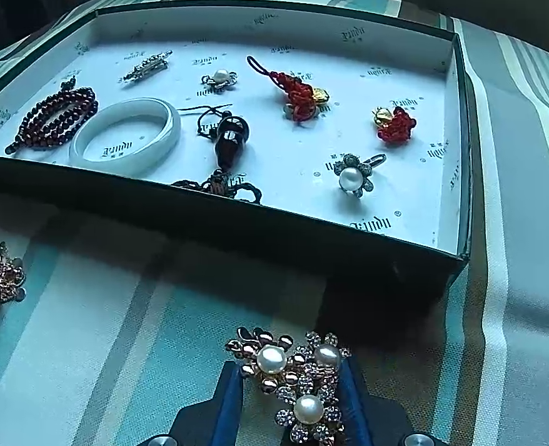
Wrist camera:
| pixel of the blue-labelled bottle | blue-labelled bottle not visible |
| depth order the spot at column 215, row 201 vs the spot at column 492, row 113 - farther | spot at column 492, row 113 |
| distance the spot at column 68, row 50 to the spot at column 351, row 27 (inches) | 10 |
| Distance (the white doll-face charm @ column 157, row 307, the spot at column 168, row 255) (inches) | can't see any white doll-face charm |
